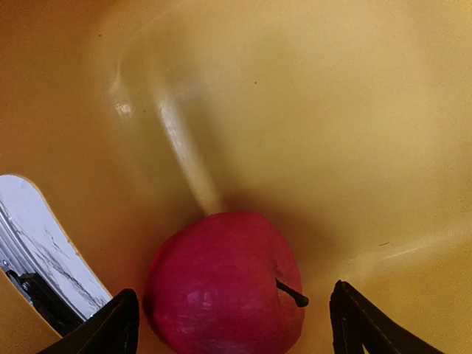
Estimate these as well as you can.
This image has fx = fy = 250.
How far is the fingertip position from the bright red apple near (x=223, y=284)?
1.9 cm

